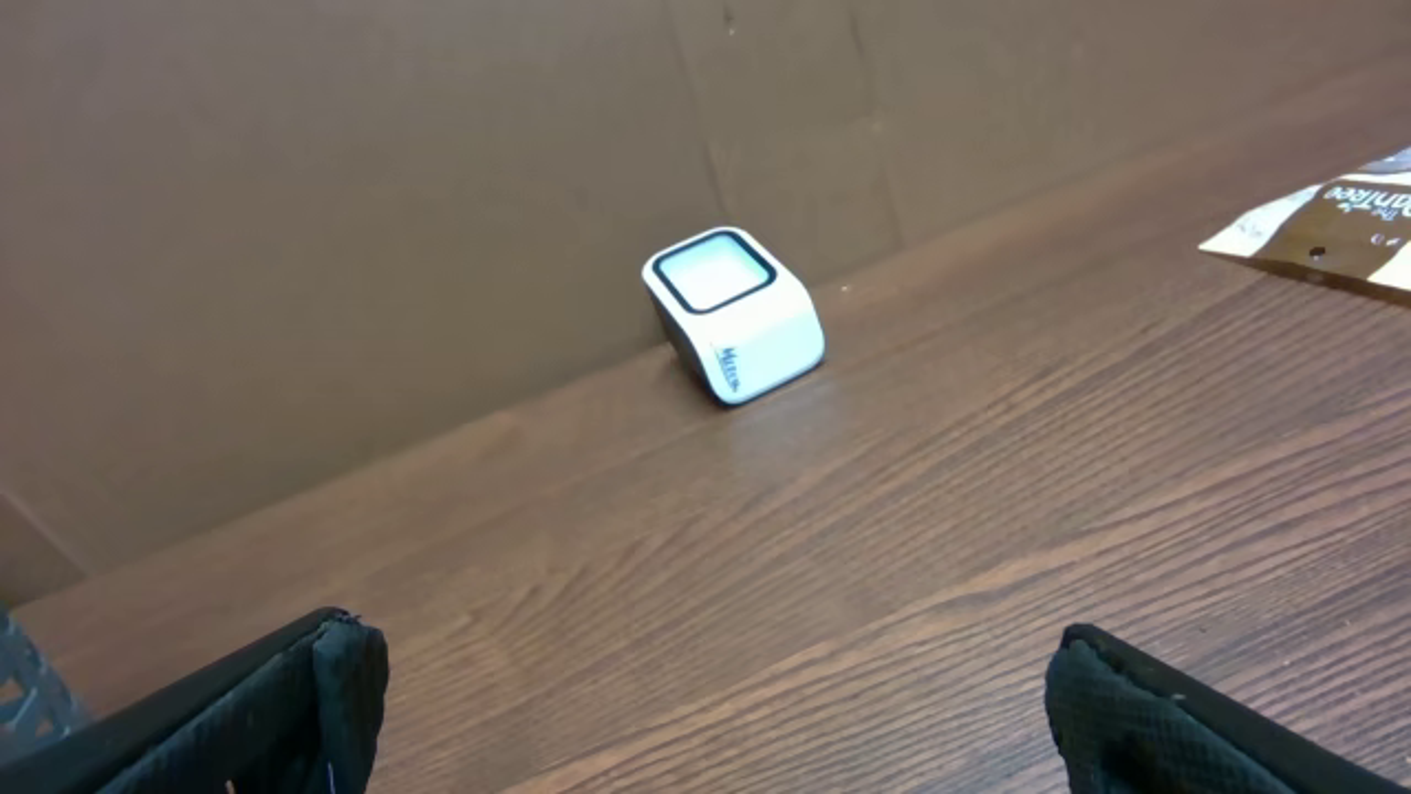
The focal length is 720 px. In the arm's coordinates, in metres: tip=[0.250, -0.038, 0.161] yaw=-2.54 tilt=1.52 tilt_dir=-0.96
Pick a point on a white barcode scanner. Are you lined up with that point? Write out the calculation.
White barcode scanner: at (733, 301)
Going straight down, the gripper lands: below the picture
Offset right in the picture ≈ -0.013 m
Offset up in the picture ≈ 0.397 m
Picture right, in the arm's axes = (cos(yaw), sin(yaw)) = (cos(-2.54), sin(-2.54)) = (-0.824, -0.566)
Picture up, in the arm's axes = (-sin(yaw), cos(yaw)) = (0.566, -0.824)
Move = offset right · picture right + offset up · picture up = -0.013 · (-0.824, -0.566) + 0.397 · (0.566, -0.824) = (0.235, -0.320) m
New position = tip + move = (0.250, -0.038) + (0.235, -0.320) = (0.485, -0.358) m
Distance to move = √(0.235² + (-0.320)²) = 0.397 m
Lined up (within 0.02 m)? 0.397 ≥ 0.02, so no
